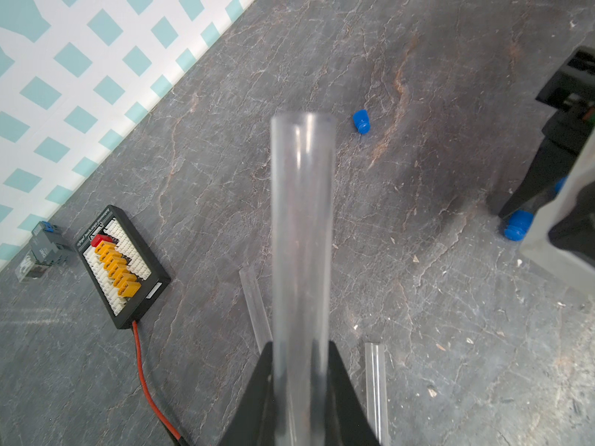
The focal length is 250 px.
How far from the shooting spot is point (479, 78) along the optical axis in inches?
9.91

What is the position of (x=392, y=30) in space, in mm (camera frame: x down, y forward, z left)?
(-225, 304, -118)

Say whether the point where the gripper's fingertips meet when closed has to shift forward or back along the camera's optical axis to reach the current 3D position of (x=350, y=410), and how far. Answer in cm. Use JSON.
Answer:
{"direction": "back", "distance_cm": 3.1}

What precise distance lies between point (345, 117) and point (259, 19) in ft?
0.803

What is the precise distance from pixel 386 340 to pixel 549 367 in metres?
0.107

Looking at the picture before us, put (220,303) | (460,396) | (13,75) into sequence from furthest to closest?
(13,75)
(220,303)
(460,396)

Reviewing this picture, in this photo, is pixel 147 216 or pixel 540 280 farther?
pixel 147 216

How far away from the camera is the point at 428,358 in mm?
197

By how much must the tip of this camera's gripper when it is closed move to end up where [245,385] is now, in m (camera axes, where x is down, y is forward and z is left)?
(0.091, 0.135, 0.048)

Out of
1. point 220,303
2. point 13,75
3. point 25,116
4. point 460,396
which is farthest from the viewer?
point 25,116

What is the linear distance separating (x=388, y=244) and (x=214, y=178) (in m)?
0.219

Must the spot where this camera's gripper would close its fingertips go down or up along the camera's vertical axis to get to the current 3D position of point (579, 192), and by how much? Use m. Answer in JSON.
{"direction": "up", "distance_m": 0.061}

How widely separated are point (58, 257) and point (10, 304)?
4.17 inches

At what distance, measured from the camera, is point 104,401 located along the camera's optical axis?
0.269 m

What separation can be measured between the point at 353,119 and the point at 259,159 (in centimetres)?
11.8

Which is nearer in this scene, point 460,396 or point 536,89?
point 460,396

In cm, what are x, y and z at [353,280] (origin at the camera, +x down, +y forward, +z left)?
(4.9, 23.0, -5.2)

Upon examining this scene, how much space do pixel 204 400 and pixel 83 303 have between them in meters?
0.206

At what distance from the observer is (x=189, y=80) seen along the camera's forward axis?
391 millimetres

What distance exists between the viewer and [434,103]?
10.18 inches

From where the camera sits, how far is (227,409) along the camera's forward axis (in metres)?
0.231

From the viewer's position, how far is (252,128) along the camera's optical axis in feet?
1.058

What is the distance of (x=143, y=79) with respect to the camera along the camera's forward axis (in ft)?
1.322

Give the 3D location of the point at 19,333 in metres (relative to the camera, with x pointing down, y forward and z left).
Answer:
(0.135, 0.333, 0.365)

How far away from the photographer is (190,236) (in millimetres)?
299

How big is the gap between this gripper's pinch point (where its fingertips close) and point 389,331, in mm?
142

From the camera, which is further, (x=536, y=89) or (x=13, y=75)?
(x=13, y=75)
